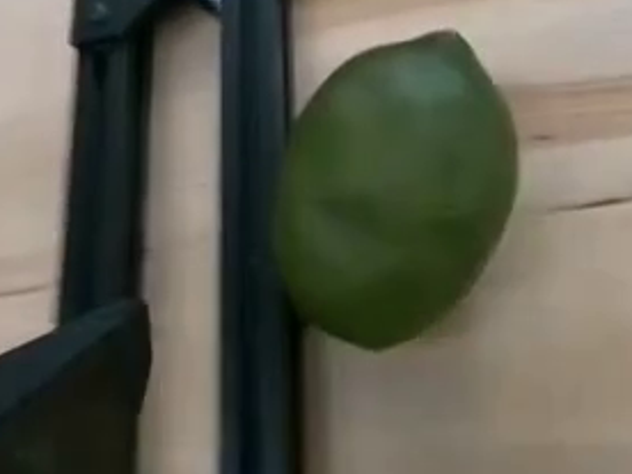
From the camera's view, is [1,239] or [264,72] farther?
[1,239]

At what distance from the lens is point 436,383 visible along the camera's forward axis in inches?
8.84

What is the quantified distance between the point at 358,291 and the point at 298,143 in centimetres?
4.5

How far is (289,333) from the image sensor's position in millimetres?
232

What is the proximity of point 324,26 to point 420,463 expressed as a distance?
0.156 m

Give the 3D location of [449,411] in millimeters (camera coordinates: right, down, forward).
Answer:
(40, 52, 221)

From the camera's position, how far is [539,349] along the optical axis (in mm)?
219

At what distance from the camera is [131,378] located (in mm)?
99

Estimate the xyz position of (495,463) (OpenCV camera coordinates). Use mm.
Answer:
(52, 65, 214)

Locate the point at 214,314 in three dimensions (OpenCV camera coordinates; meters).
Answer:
(-0.033, 0.025, 0.246)

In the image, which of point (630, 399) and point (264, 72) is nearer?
point (630, 399)

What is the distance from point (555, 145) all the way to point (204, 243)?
12.1 cm

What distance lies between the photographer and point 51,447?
78mm

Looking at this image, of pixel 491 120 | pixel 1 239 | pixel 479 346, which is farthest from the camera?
pixel 1 239

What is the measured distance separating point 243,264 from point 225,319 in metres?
0.018

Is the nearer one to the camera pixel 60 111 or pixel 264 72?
pixel 264 72

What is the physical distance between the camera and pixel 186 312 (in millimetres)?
250

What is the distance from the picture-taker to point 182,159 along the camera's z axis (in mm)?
269

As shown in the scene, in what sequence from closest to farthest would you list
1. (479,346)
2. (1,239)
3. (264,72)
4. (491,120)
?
(491,120)
(479,346)
(264,72)
(1,239)

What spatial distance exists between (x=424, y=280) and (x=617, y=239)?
72 mm

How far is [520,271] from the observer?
22.7cm

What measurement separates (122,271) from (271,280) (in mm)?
54

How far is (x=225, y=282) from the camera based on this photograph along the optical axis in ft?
0.786
